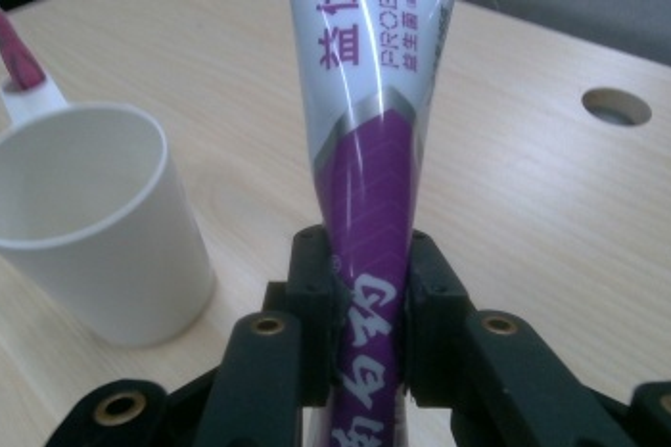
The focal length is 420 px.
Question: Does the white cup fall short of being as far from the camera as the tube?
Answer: no

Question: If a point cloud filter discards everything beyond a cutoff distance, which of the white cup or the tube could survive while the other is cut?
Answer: the tube

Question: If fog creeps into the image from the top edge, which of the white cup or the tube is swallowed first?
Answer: the tube

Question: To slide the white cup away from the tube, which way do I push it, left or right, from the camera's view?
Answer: left

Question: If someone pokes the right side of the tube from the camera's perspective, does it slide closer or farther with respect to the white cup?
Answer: closer

